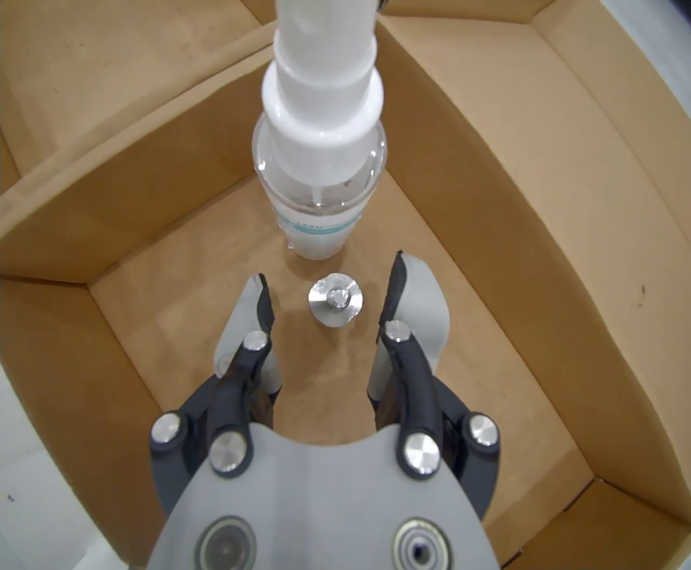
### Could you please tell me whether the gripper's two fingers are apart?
Yes, they are apart.

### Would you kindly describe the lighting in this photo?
Bright and fairly even.

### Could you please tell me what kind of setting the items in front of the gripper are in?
They are inside an open brown cardboard box.

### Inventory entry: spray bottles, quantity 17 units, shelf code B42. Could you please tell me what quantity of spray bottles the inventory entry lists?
The entry lists a quantity of 17 units.

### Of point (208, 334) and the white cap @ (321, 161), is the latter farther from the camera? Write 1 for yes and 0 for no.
0

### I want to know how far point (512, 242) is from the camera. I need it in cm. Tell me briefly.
Maybe 12.3 cm.

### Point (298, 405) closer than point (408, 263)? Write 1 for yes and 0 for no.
0

